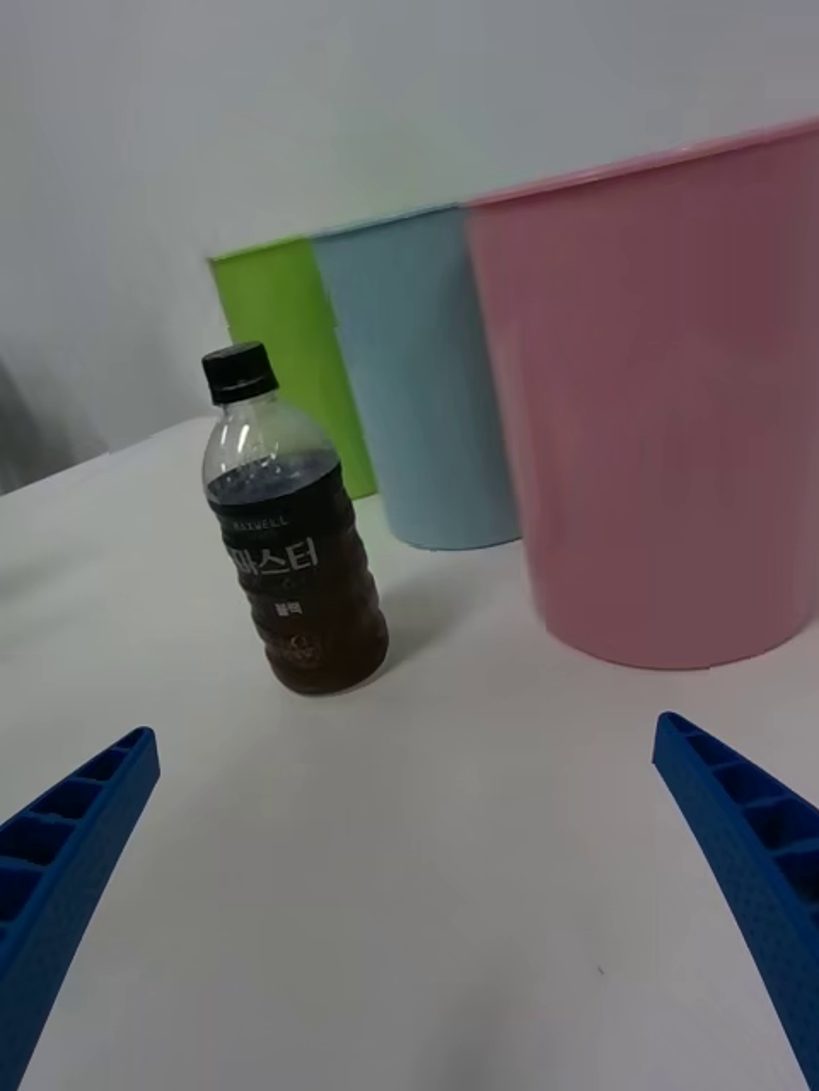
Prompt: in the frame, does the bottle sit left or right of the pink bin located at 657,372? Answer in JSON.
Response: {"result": "left"}

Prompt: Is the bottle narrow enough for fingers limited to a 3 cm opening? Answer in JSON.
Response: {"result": false}

